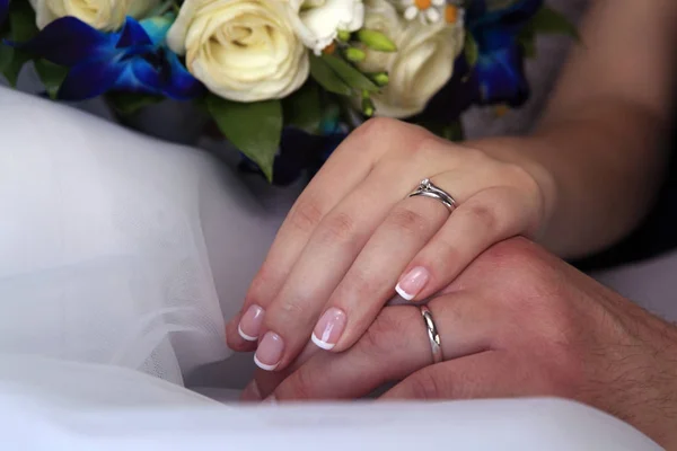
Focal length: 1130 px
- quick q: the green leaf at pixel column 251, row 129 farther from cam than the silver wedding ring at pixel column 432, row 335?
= Yes
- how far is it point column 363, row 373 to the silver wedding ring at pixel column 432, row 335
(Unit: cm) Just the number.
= 2.6
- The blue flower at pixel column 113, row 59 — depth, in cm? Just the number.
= 41.7
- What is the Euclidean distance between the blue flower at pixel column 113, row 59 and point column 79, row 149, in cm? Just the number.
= 4.3
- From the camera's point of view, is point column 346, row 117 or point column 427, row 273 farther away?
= point column 346, row 117
